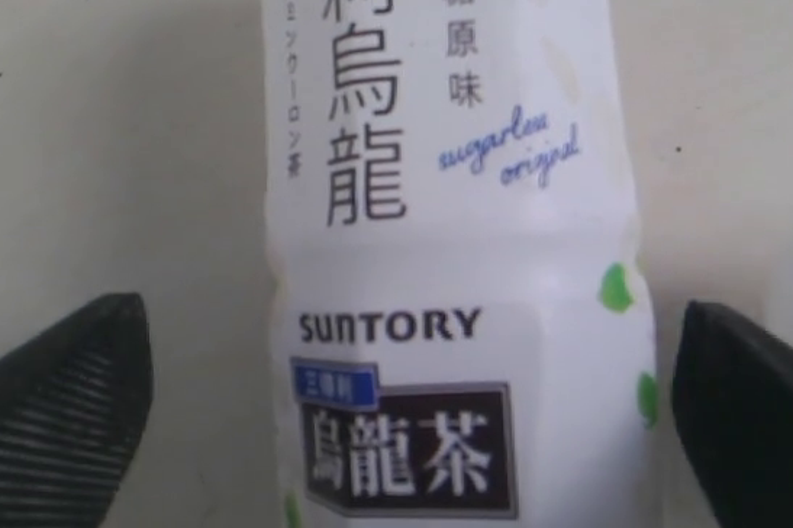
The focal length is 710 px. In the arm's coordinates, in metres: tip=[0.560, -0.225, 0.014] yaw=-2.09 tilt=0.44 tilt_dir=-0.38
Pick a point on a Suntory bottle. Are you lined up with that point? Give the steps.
Suntory bottle: at (447, 206)
Where the gripper would land: (424, 349)
Gap right in the picture ≈ 0.004 m
Gap up in the picture ≈ 0.023 m
Picture right, in the arm's axes = (cos(yaw), sin(yaw)) = (cos(-2.09), sin(-2.09)) = (-0.496, -0.868)
Picture up, in the arm's axes = (-sin(yaw), cos(yaw)) = (0.868, -0.496)
Move = gap right × picture right + gap up × picture up = 0.004 × (-0.496, -0.868) + 0.023 × (0.868, -0.496) = (0.018, -0.015) m
Goal = tip + move = (0.560, -0.225) + (0.018, -0.015) = (0.578, -0.240) m
Distance to move = √(0.018² + (-0.015)²) = 0.023 m
Lined up (within 0.02 m)? 0.023 ≥ 0.02, so no
